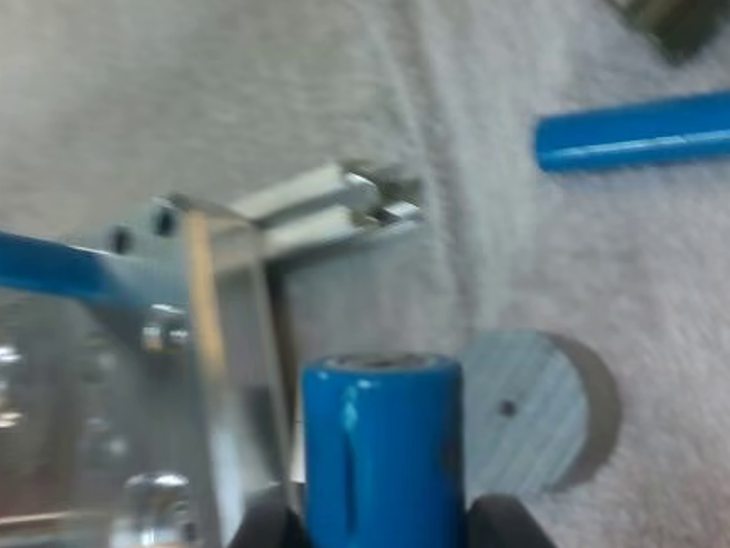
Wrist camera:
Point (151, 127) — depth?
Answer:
Somewhere near 0.434 m.
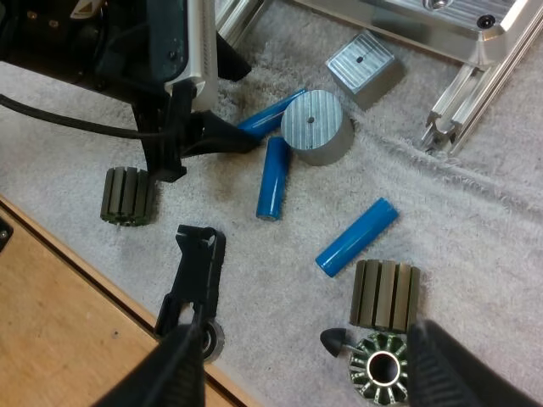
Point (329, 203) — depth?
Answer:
Somewhere near 0.384 m.
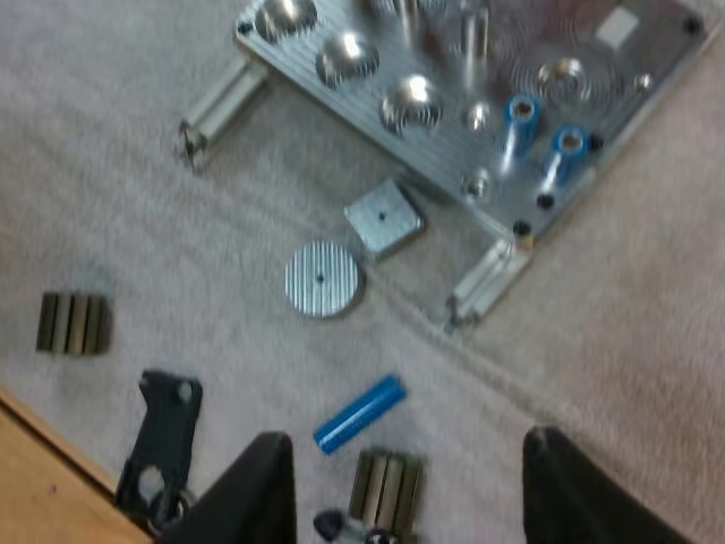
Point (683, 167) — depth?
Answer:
Somewhere near 0.457 m.
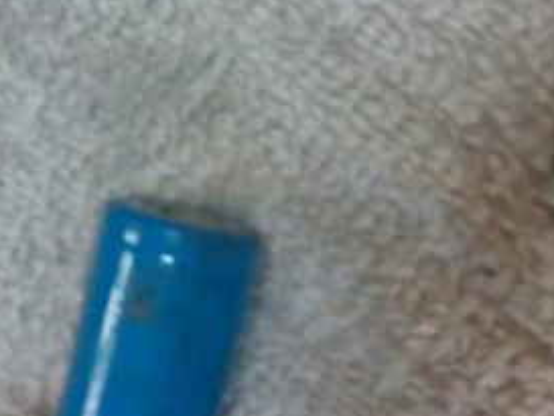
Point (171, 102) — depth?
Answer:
Somewhere near 0.143 m.
